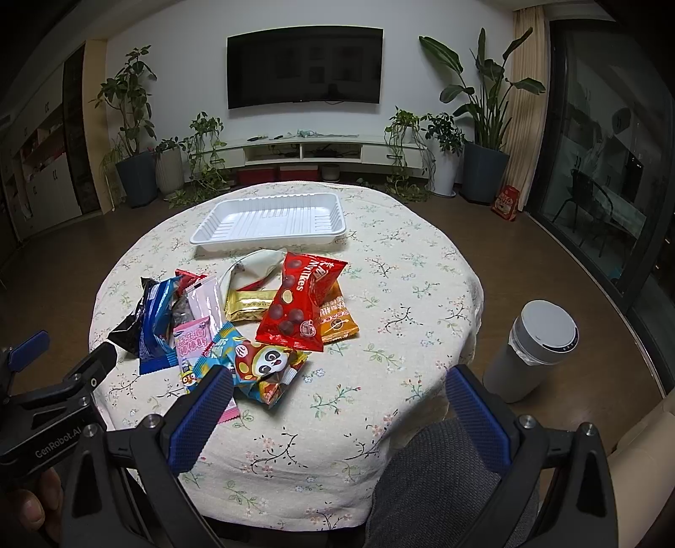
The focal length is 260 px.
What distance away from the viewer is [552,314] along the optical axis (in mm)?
562

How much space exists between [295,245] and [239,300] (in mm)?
167

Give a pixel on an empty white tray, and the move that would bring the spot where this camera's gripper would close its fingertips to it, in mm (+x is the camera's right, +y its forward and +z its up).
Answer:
(272, 223), offset (-137, 385, 179)

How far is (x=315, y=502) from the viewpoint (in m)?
0.185

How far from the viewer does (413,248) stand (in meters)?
0.457

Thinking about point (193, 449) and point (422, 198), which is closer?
point (193, 449)

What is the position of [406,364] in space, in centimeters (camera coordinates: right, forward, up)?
(7.4, 26.8, -7.9)

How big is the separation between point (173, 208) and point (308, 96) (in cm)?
158.3

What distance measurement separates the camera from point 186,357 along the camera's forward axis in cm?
23.0

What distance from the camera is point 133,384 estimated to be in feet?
0.715

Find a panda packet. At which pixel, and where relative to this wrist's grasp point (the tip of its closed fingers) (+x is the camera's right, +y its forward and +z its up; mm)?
(269, 362), offset (-64, 96, -28)

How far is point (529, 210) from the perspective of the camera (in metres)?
2.299

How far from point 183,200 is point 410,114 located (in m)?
2.223

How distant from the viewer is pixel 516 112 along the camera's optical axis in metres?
1.687

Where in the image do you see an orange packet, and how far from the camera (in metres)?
[337,325], 0.300 metres

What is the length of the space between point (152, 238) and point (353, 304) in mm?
497

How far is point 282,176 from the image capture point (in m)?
2.176

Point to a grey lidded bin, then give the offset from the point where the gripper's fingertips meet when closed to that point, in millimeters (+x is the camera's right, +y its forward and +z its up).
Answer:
(532,350), offset (495, 385, -112)

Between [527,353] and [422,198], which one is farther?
[422,198]

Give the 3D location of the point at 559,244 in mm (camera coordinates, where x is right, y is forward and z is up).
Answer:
(2155, 1810, 465)

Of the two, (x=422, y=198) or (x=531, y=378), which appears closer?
(x=531, y=378)
